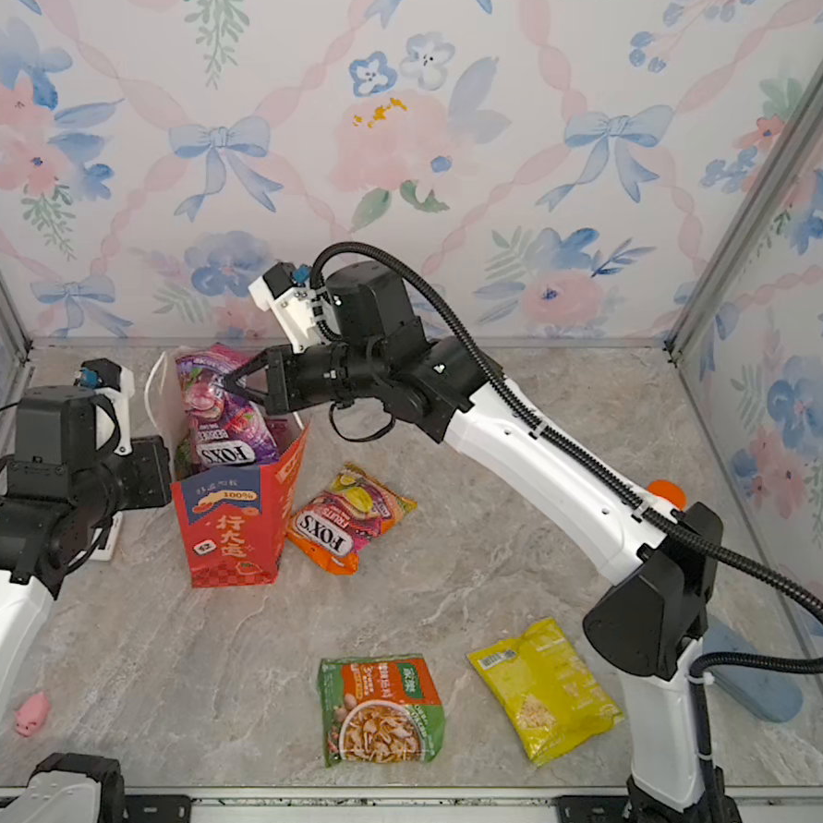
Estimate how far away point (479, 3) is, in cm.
85.1
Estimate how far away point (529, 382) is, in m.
1.179
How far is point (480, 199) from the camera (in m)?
1.060
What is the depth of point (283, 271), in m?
0.688
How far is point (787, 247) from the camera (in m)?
0.998
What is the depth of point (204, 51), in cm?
89.1
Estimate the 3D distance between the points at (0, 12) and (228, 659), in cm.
85.1
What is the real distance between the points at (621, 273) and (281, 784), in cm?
93.7
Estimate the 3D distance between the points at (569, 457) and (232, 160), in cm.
69.7
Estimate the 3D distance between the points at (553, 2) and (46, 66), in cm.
64.9
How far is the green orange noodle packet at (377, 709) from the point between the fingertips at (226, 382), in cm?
43.5
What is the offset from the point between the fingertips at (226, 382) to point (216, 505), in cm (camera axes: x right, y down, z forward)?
-1.8, 14.0, 5.1
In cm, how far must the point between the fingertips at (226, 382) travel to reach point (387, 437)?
18.5
